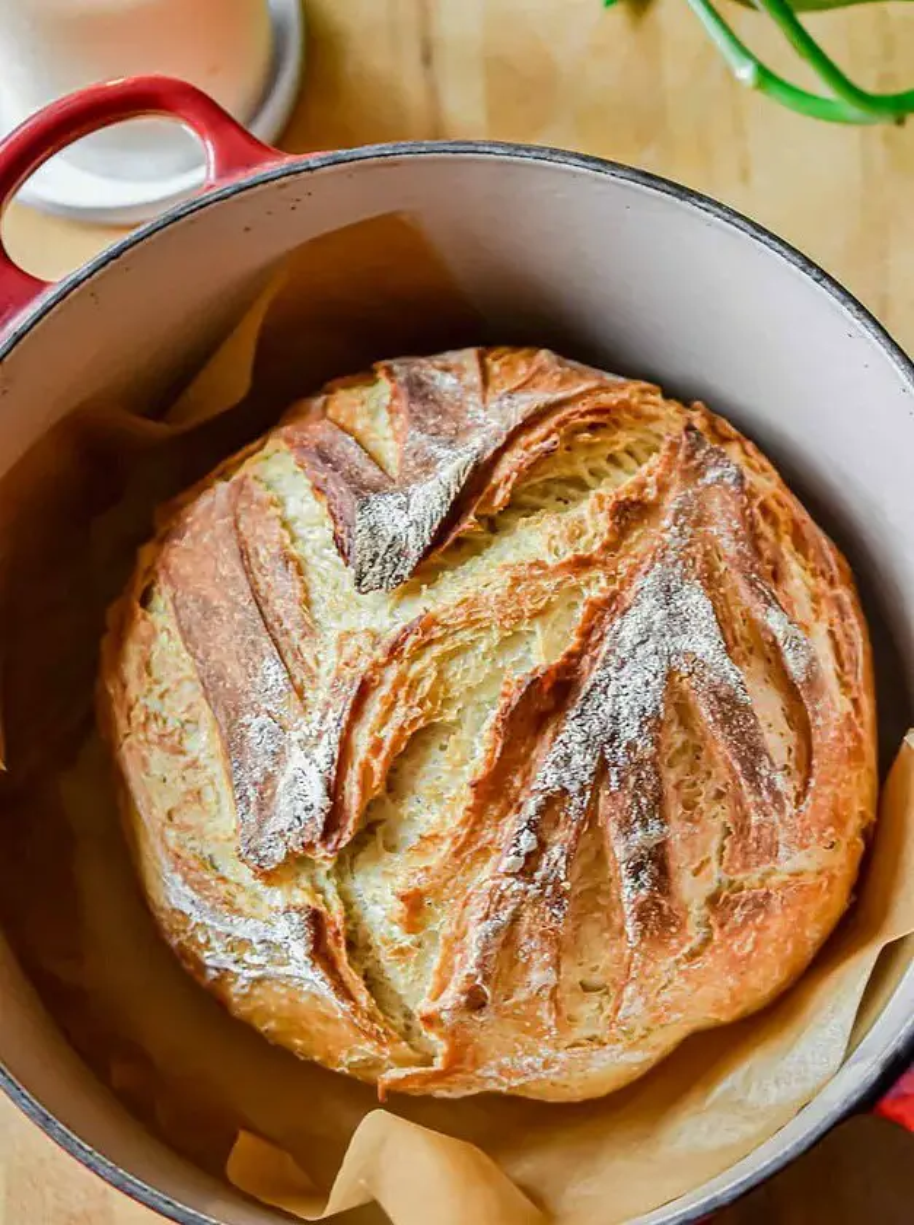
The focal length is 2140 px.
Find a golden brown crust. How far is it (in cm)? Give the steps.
Position in the image: (491, 729)
Edges: (107, 706), (870, 747)
Span in the image = √((870 - 107)² + (747 - 706)²) = 764 px
True span ≈ 19.5 cm
Depth = focal length × true span / span in the image = 2140 × 19.5 / 764 = 54.6 cm
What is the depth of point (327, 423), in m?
0.582
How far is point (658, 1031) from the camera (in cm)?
54.8
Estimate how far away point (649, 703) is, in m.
0.535
